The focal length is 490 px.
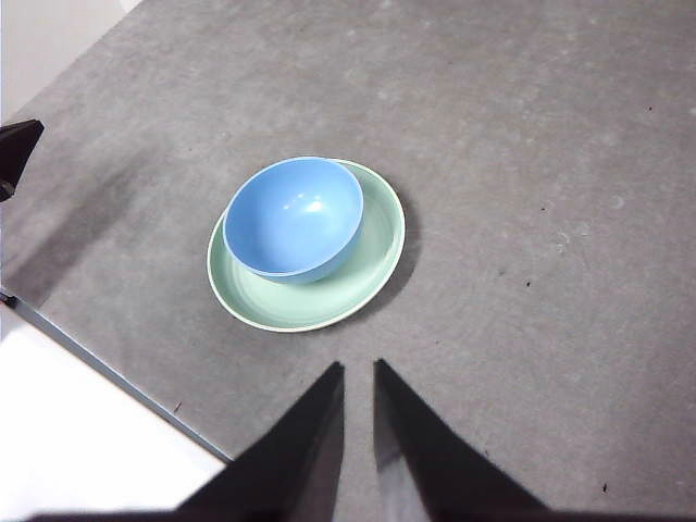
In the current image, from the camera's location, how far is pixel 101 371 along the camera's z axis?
473 millimetres

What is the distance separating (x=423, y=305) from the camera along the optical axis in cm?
43.8

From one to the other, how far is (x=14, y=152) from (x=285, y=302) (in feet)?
0.953

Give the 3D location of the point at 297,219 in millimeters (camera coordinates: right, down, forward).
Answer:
(-61, -41, 500)

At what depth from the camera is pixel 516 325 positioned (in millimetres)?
412

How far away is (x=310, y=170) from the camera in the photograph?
0.483m

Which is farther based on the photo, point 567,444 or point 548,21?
point 548,21

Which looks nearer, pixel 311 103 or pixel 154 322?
pixel 154 322

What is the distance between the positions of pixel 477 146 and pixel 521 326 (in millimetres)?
206

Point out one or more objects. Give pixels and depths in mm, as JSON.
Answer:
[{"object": "bowl", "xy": [291, 216], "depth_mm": 500}, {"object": "plate", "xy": [364, 272], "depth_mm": 461}]

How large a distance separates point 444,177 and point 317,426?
443 millimetres

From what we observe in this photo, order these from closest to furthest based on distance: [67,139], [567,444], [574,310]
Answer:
[567,444] < [574,310] < [67,139]

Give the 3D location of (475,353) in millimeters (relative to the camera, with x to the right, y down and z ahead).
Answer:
(99, 78, 407)

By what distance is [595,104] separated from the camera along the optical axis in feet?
1.686

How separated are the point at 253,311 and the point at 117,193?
0.868ft

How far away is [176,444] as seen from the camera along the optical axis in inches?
16.54

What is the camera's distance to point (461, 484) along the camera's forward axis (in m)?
0.071

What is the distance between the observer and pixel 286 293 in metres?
0.469
